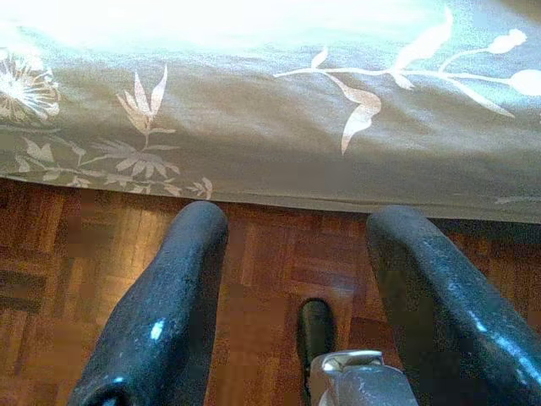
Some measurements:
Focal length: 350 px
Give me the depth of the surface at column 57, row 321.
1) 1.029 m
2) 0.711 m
2
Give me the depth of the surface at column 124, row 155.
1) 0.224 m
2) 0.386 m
2
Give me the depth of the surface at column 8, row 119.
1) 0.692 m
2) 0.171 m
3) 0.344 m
3
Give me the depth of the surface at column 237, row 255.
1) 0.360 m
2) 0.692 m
2
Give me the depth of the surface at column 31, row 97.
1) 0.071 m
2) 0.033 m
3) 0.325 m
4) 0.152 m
3
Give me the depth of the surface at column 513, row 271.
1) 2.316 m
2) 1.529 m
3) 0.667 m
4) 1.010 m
3
